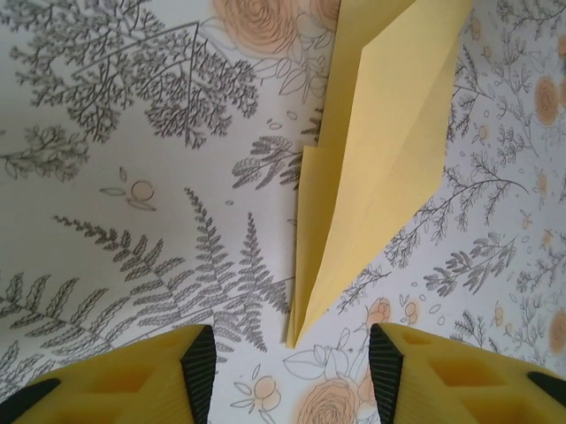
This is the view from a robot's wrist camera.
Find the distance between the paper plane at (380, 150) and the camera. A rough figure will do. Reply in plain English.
6 inches, roughly.
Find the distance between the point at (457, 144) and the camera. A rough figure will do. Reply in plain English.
9 inches, roughly.
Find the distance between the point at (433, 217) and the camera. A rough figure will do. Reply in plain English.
8 inches, roughly.
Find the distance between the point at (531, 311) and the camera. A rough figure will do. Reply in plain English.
11 inches, roughly.
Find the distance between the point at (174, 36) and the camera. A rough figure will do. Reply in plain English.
5 inches, roughly.
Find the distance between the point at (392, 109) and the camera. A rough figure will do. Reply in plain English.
6 inches, roughly.
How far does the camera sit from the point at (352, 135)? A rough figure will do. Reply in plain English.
6 inches, roughly.
